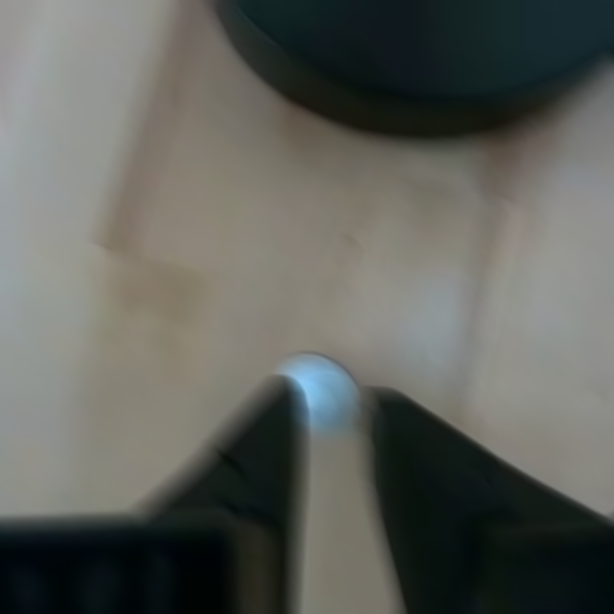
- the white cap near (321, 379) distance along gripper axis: 4.7 centimeters
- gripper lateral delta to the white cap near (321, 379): Left: 0.1 centimeters
